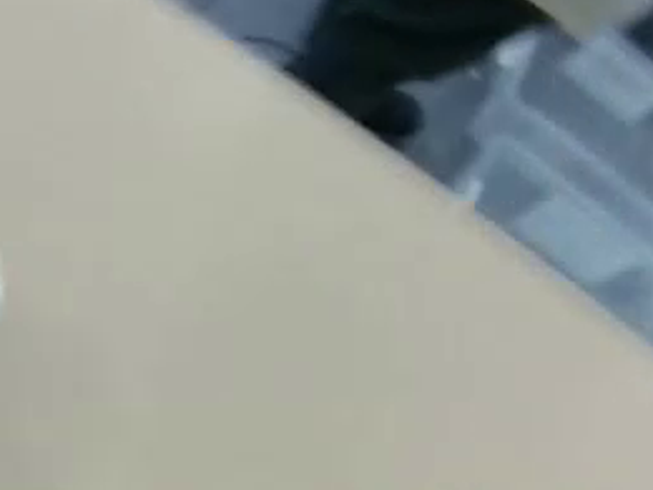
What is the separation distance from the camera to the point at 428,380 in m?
0.456

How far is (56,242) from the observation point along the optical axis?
0.398m

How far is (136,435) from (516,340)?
0.705 ft

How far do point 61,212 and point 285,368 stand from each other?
4.98 inches

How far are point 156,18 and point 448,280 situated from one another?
0.204 meters

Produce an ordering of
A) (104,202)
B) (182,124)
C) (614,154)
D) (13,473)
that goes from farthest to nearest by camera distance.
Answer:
1. (614,154)
2. (182,124)
3. (104,202)
4. (13,473)

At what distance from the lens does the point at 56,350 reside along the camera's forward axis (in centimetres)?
38.2

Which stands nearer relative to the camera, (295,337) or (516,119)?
(295,337)

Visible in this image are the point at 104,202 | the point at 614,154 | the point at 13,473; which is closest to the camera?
the point at 13,473

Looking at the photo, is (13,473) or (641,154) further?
(641,154)

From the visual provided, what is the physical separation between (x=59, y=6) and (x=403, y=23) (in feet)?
2.327

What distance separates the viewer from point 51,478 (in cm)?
36.1

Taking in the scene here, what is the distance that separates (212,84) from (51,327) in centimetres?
15.5

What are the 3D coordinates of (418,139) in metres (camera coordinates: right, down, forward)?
(0.170, -0.194, 1.668)

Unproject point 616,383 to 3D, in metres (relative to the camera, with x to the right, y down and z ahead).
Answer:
(0.170, 0.076, 0.509)

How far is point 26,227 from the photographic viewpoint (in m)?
0.394

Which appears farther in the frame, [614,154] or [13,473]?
[614,154]

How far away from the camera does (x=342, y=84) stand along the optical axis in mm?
1258

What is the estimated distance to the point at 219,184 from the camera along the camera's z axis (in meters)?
0.443

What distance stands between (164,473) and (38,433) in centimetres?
5.8

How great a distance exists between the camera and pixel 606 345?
20.33 inches

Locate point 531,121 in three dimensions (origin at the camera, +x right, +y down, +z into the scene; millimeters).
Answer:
(394, -238, 1717)

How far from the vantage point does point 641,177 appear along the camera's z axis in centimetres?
182.2
